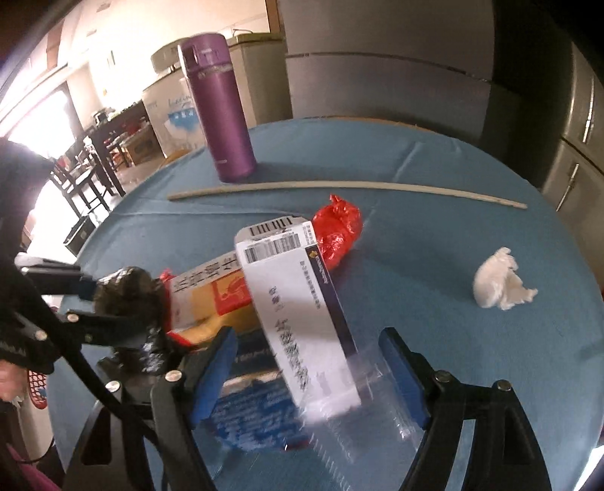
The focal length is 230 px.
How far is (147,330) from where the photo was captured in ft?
0.38

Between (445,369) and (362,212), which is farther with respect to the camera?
(362,212)

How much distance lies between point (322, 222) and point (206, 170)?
280 millimetres

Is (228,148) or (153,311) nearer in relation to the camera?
(153,311)

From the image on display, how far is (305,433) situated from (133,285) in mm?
147

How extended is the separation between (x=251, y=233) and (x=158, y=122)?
1.62 metres

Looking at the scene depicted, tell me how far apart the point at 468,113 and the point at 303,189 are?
45.2 centimetres

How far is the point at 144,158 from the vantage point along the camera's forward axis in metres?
2.34

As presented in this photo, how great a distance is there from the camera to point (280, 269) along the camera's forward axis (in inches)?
4.66

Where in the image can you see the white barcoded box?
[298, 321]

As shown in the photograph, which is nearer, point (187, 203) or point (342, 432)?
point (342, 432)

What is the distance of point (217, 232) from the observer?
0.24 metres

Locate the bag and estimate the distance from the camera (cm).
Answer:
[128, 298], 11.8 cm

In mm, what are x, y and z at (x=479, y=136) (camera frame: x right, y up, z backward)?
(402, 300, -358)

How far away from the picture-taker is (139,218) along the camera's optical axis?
0.28 meters

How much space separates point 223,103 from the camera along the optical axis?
220 millimetres

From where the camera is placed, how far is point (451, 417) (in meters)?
0.05

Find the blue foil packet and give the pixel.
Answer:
(249, 416)

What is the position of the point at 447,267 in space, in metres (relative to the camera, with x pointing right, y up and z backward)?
(0.125, 0.000, -0.178)

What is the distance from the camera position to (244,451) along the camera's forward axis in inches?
4.36
